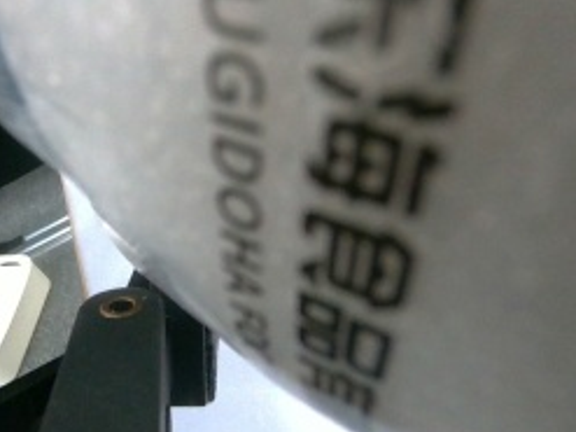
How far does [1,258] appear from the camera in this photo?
1144mm

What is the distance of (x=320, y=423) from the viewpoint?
0.189m

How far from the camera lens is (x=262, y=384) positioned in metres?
0.203

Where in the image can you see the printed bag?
[455, 155]

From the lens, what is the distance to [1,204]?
4.478 feet

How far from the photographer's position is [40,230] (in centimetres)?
128.4
